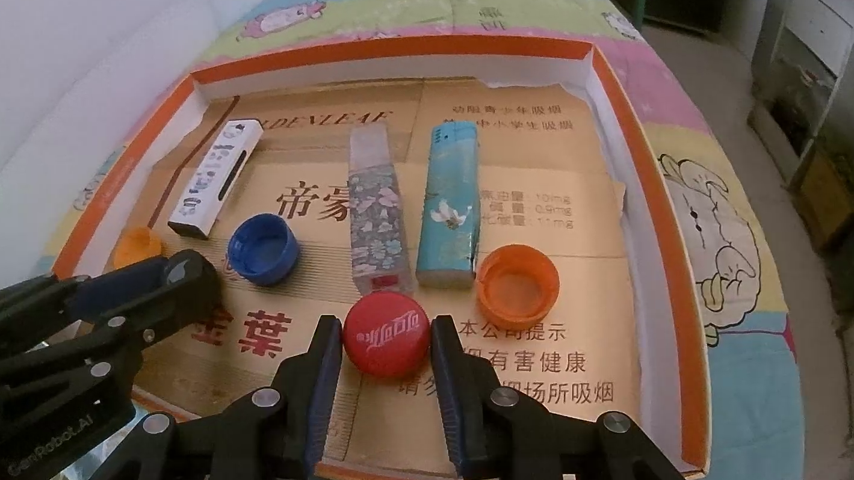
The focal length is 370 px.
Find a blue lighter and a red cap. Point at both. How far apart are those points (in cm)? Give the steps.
Blue lighter: pixel (450, 207), depth ≈ 14.5 cm
Red cap: pixel (387, 342), depth ≈ 11.4 cm
Offset across the image ≈ 5.1 cm
Depth offset = 14.5 − 11.4 = 3.1 cm
Distance = √(offset across the image² + depth offset²) = √(5.1² + 3.1²) = 6.0 cm
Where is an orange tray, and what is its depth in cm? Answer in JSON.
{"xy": [390, 50], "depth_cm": 21.8}
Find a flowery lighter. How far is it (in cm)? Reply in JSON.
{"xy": [376, 216], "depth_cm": 14.1}
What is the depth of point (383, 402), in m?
0.119
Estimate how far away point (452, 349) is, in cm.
9.9
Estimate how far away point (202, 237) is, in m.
0.175
